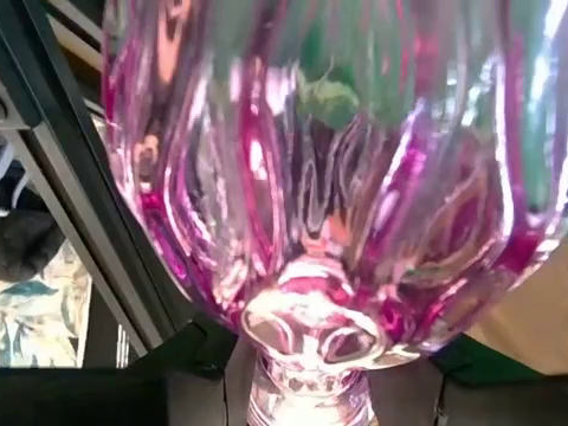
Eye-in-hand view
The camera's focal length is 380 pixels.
**Question:** how far away is the surface at (53, 273) from the surface at (315, 268)
(in cm) Leave out the unit.
**Answer:** 249.5

**Question:** distance camera the surface at (219, 230)
(in cm) Leave out the unit.
**Answer:** 7.0

**Question:** Could you estimate how far the surface at (53, 273) is from the camera in cm? Leave out the unit.
**Answer:** 214.9

**Question:** How far is the surface at (481, 226) from where the picture was taken in cm? Leave out the unit.
**Answer:** 6.7

**Question:** Out of the surface at (517, 392) and the surface at (315, 268), which one is the farther away?
**Answer:** surface at (315, 268)

**Question:** Quick one: depth of the surface at (327, 193) in cm? Leave out the unit.
**Answer:** 6.7

**Question:** Need depth of the surface at (419, 294) from the camera. (in cm) Leave out the unit.
**Answer:** 6.9

**Question:** What's the length of the vector from the surface at (327, 193) to the surface at (419, 294) in cm? Leave out the unit.
**Answer:** 2.5

